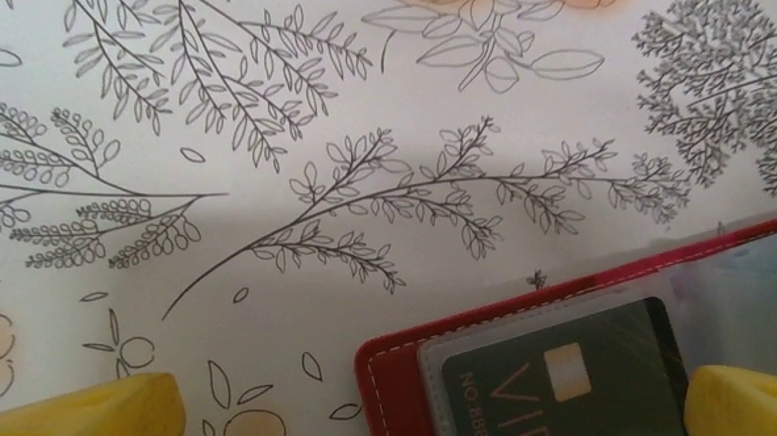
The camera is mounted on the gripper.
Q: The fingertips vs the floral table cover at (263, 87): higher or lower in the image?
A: lower
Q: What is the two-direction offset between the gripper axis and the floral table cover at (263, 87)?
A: 4.1 centimetres to the left; 4.4 centimetres up
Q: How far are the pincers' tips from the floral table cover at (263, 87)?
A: 8.0 centimetres
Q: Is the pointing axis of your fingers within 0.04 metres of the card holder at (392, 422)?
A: yes
